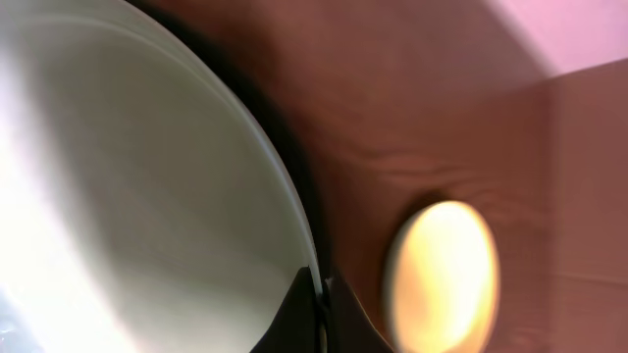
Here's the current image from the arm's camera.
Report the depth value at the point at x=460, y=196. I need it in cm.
About 41 cm from the camera.

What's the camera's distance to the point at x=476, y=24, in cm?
Roughly 47 cm from the viewpoint.

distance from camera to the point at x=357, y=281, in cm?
It's 30 cm away.

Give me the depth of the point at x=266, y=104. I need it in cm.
25 cm.

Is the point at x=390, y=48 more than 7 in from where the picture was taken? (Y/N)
Y.

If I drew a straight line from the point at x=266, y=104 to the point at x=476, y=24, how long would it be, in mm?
Approximately 392 mm.

